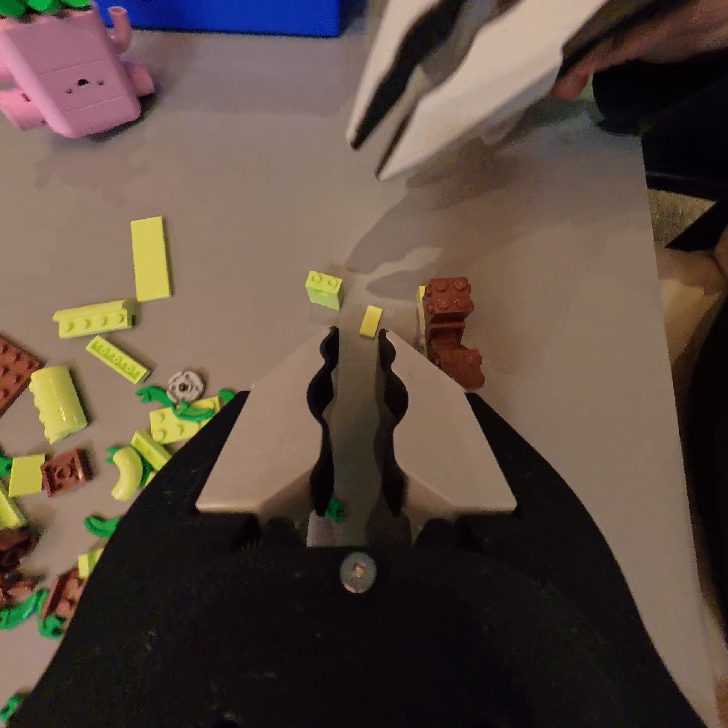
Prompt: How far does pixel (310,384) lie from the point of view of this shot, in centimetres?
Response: About 9.8 cm.

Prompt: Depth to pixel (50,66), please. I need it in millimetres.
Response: About 144 mm.

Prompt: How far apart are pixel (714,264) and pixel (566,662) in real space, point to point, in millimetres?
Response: About 321 mm.

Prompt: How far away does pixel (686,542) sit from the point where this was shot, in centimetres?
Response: About 13.9 cm.

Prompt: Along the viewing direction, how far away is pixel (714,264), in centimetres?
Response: About 22.8 cm.

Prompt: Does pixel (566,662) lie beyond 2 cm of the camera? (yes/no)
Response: Yes.

